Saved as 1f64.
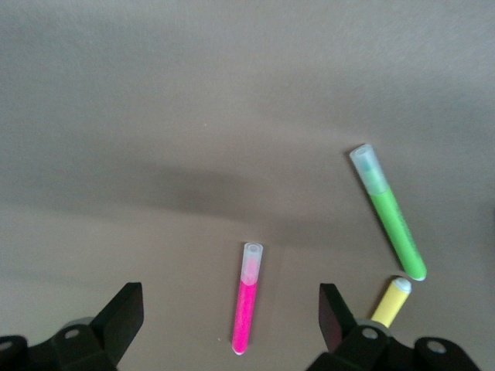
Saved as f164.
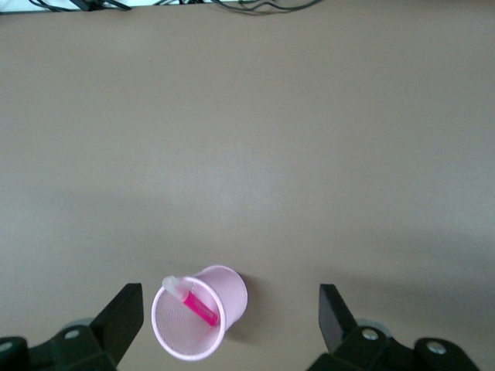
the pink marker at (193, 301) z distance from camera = 36.4 cm
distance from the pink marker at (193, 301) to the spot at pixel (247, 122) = 24.8 cm
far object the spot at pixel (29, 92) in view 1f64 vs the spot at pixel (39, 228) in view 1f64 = The spot at pixel (39, 228) in view 1f64
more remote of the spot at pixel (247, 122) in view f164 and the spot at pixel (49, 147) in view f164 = The spot at pixel (49, 147) in view f164
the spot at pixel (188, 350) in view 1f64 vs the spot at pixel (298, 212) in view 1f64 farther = The spot at pixel (188, 350) in view 1f64
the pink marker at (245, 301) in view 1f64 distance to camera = 27.4 cm
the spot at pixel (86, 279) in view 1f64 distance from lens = 28.1 cm
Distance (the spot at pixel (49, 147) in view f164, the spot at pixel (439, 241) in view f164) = 61.5 cm
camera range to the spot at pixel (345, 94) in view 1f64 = 20.1 cm
